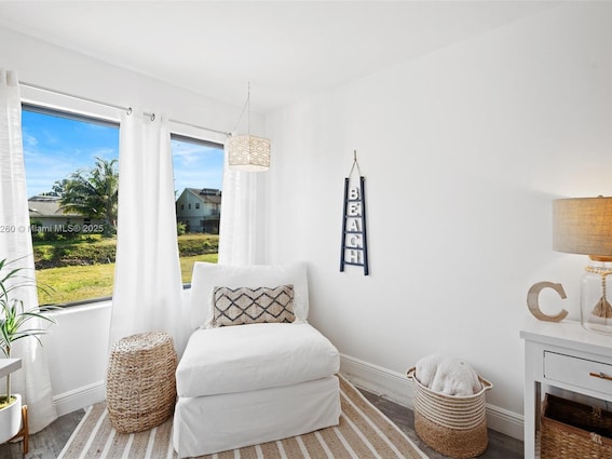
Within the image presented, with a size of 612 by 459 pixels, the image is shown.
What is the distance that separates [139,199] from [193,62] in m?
1.08

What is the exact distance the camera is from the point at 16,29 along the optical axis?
2.04 meters

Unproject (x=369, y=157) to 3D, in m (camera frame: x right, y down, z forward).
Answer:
(0.51, -0.57, 2.62)

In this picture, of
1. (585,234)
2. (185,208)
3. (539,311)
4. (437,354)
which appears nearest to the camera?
(585,234)

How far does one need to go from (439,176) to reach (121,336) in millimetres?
2485

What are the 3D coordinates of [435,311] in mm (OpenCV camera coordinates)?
(893, 565, 2270)

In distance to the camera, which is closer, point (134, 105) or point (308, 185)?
point (134, 105)

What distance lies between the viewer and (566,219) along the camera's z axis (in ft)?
5.02

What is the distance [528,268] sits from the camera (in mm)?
1886

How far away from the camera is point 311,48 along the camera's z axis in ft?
7.30

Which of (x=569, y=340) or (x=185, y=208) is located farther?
(x=185, y=208)

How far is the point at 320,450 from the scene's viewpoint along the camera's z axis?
186 cm

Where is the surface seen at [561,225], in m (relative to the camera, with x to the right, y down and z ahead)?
(1.21, -0.02, 1.55)

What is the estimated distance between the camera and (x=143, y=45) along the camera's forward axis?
2216 millimetres

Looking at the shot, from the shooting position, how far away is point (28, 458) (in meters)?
1.79

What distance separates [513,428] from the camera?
1.93 m

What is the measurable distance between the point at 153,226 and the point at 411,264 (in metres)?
1.97

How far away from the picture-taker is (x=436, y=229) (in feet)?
7.40

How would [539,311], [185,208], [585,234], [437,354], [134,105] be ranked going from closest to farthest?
[585,234]
[539,311]
[437,354]
[134,105]
[185,208]

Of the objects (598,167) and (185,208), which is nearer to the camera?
(598,167)

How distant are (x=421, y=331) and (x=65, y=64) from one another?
304cm

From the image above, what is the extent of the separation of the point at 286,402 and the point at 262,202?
2017 millimetres

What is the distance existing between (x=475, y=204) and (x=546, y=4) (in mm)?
1124
